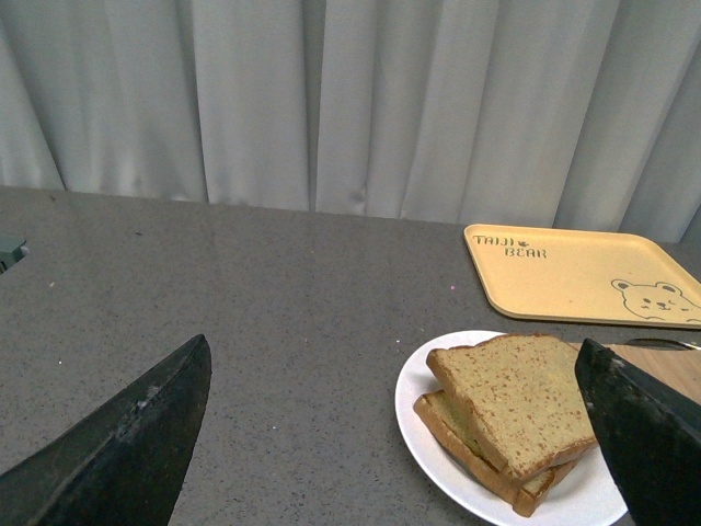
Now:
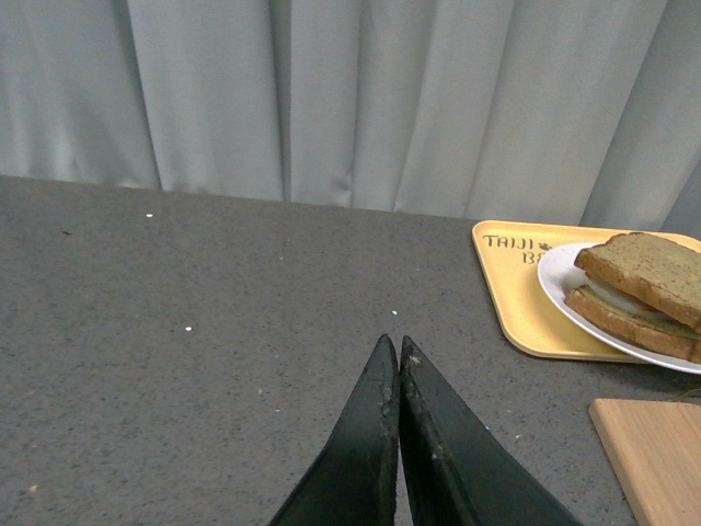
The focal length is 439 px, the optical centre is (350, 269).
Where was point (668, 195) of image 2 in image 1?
[621, 201]
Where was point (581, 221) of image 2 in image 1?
[553, 223]
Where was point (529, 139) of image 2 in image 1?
[507, 158]
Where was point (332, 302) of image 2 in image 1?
[355, 282]
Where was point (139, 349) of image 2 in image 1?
[211, 312]
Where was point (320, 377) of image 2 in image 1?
[350, 331]
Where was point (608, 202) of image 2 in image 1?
[575, 208]
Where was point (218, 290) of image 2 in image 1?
[265, 274]
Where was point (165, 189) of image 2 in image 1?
[211, 202]
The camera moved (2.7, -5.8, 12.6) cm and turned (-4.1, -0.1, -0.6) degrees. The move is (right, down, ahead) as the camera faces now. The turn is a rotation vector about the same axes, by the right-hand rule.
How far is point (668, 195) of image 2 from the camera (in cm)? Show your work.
Same point in image 1: (621, 201)
Lens distortion: small
With the camera's turn undone = (621, 201) rotated by (4.1, 0.1, 0.6) degrees = (627, 171)
Parallax in x = 627 - 668 = -41 px
Pixels from centre = 627 - 350 = 277 px
Depth = (focal length * move right - pixels from centre * move ahead) / parallax = (439 * 2.7 - 277 * 12.6) / (-41) = (1185.3 - 3490.2) / (-41) = -2304.9 / (-41) = 56.2 cm
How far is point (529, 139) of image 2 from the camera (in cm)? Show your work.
Same point in image 1: (507, 158)
Lens distortion: small
With the camera's turn undone = (507, 158) rotated by (4.1, 0.1, 0.6) degrees = (513, 126)
Parallax in x = 513 - 529 = -16 px
Pixels from centre = 513 - 350 = 163 px
Depth = (focal length * move right - pixels from centre * move ahead) / parallax = (439 * 2.7 - 163 * 12.6) / (-16) = (1185.3 - 2053.8) / (-16) = -868.5 / (-16) = 54.3 cm
